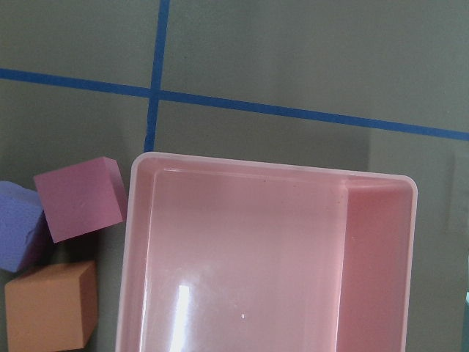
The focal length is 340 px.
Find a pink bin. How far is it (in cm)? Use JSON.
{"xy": [253, 257], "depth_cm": 37.9}
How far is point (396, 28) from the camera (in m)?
0.410
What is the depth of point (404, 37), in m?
0.412
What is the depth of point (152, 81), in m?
0.362
